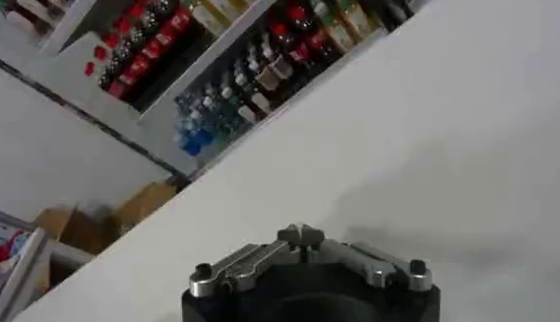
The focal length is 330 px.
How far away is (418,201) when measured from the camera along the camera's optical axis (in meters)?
0.21

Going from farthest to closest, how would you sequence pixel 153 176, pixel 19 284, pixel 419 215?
pixel 153 176 > pixel 19 284 > pixel 419 215

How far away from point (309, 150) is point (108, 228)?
256.9 cm

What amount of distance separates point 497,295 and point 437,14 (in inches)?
9.77

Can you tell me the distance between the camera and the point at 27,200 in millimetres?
2439

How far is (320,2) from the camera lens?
1.04 metres

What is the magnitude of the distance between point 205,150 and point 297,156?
3.503ft

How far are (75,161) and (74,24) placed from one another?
148.3 centimetres

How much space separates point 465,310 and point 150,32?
115.9 cm

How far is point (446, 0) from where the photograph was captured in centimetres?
29.7

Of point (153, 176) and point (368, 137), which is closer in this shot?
point (368, 137)

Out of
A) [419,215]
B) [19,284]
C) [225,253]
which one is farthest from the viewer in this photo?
[19,284]

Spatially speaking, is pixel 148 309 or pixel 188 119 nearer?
pixel 148 309

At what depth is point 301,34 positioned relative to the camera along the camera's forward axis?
1082 mm

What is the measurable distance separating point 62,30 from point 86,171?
59.41 inches

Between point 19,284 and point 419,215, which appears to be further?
point 19,284

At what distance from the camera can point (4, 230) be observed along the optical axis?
257.3cm

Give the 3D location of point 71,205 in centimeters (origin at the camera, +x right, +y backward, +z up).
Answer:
(-157.4, -249.8, -33.5)

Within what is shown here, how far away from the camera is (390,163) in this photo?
0.24 m

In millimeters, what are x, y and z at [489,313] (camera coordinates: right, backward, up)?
(103, -153, -75)

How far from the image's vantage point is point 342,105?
1.053 ft

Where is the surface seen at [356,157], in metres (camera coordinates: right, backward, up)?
(0.064, -0.270, 0.003)

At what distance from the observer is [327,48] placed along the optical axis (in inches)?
43.55
